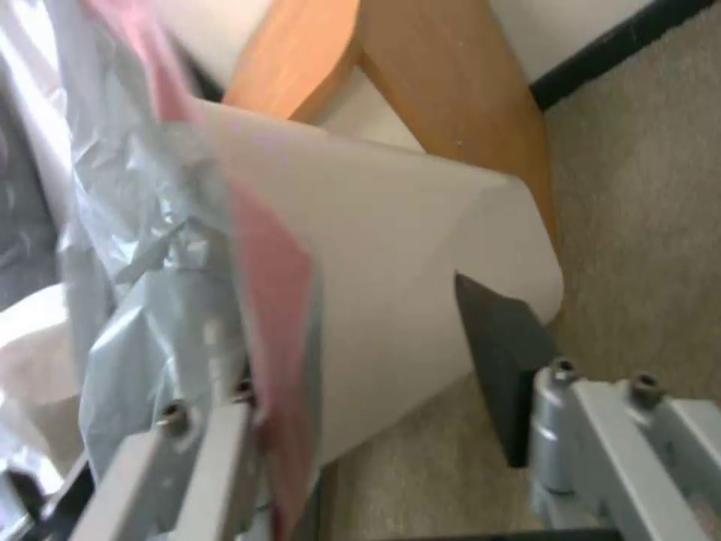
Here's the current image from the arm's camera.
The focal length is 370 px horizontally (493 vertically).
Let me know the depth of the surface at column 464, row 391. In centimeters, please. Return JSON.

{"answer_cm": 61.5}

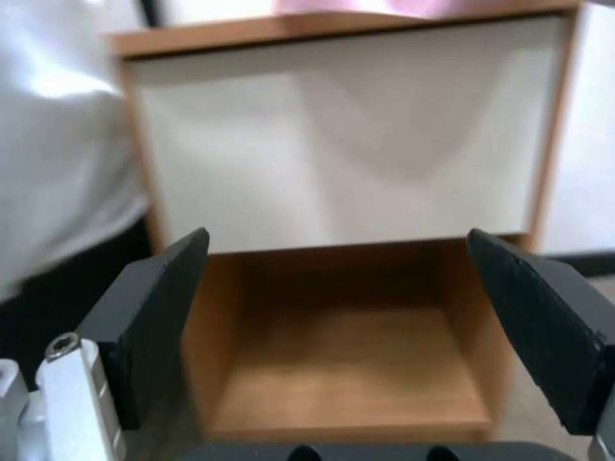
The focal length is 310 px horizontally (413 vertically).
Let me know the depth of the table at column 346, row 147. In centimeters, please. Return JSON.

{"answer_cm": 28.0}

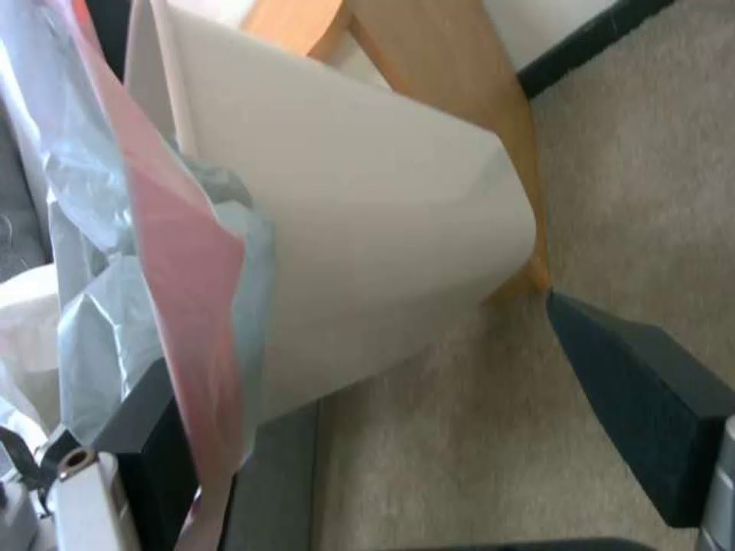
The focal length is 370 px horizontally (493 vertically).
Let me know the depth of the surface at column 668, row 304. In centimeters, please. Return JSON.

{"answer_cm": 45.8}

